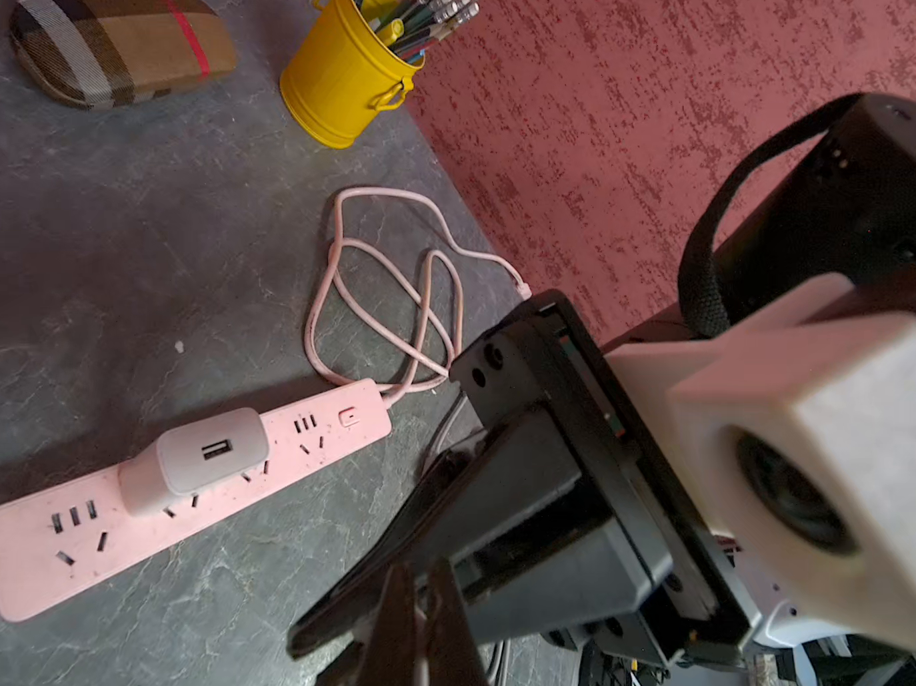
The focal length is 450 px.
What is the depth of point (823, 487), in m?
0.05
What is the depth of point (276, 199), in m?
0.39
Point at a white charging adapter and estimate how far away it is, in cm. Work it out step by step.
Pixel: (217, 447)
Edge pixels: (120, 492), (263, 424)
Size in the image = sqrt((263 - 120)**2 + (492 - 424)**2) = 158 px
Actual size ~ 7.0 cm
Depth = focal length * actual size / size in the image = 450 * 7.0 / 158 = 19.9 cm
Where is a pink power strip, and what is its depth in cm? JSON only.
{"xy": [61, 539], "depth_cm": 19.3}
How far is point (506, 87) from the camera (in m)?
0.63
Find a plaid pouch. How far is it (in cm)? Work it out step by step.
Pixel: (110, 47)
Edge pixels: (16, 55), (230, 40)
Size in the image = sqrt((230 - 16)**2 + (55 - 40)**2) = 215 px
Actual size ~ 14.9 cm
Depth = focal length * actual size / size in the image = 450 * 14.9 / 215 = 31.2 cm
